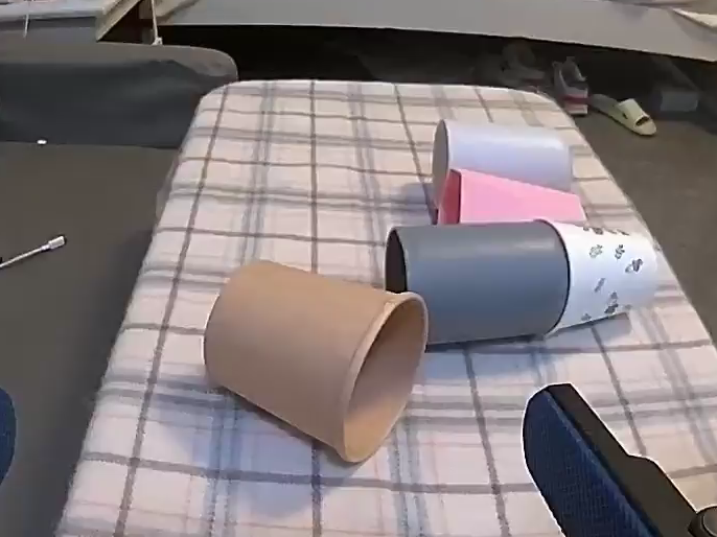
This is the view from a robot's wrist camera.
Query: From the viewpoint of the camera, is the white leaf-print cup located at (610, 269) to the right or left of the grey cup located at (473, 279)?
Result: right
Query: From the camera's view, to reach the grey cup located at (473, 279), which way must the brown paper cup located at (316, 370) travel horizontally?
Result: right
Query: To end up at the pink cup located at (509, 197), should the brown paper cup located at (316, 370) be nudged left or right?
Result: right
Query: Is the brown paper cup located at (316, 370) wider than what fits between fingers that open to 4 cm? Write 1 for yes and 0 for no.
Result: 1
